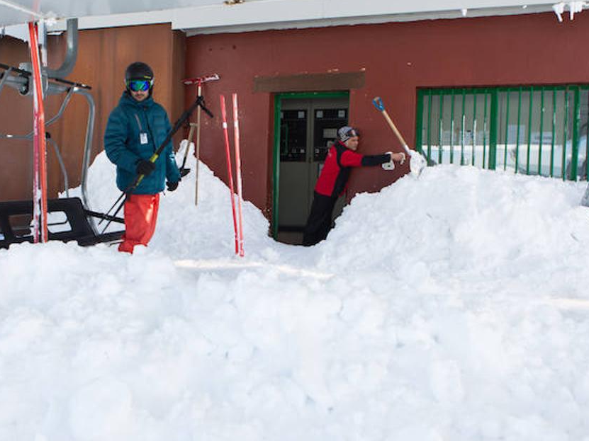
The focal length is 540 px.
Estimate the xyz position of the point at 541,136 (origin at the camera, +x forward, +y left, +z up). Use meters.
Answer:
(6.17, -2.69, 0.93)

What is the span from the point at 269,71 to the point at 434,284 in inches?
166

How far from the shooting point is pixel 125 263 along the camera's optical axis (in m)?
2.40

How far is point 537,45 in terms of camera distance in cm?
596

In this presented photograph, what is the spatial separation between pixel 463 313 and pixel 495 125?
15.6 feet

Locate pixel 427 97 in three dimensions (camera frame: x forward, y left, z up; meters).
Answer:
(6.38, -1.52, 1.42)

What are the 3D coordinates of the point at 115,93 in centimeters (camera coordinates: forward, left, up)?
(680, 232, 165)

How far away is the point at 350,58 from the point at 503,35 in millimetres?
1639

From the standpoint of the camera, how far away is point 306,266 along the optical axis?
494 cm

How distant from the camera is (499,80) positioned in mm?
6069

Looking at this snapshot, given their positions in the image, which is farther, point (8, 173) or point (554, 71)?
point (8, 173)

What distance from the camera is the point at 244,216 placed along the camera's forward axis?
259 inches

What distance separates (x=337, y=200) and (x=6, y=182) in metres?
4.69

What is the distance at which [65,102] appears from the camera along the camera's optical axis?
162 inches

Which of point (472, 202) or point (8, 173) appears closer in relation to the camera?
point (472, 202)

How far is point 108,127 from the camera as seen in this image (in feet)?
12.4

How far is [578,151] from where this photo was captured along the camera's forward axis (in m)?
6.11

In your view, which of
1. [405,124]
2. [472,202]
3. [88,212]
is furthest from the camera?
[405,124]

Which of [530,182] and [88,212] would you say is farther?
[530,182]

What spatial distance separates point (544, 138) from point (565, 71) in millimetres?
713

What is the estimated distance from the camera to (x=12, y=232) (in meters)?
3.43

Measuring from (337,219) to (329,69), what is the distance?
71.7 inches

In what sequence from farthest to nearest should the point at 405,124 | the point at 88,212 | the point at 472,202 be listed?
the point at 405,124
the point at 472,202
the point at 88,212
